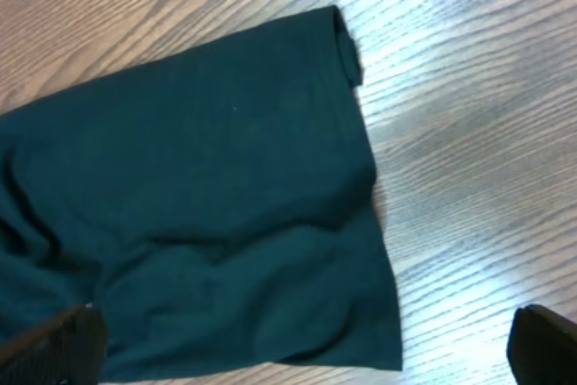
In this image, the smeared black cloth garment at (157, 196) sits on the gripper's left.
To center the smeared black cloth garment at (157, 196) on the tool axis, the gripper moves 13.8 cm to the left and 12.1 cm down.
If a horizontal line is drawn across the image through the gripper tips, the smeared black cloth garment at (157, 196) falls above it.
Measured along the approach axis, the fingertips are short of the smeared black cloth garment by 28.1 cm.
